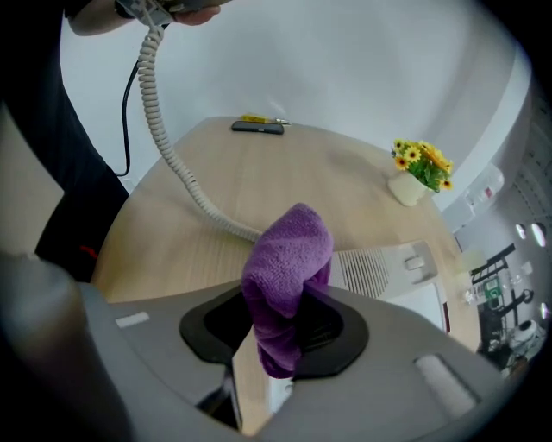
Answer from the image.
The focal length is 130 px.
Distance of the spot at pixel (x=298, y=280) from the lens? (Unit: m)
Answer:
0.065 meters.
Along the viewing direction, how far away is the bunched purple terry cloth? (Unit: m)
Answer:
0.065 meters.
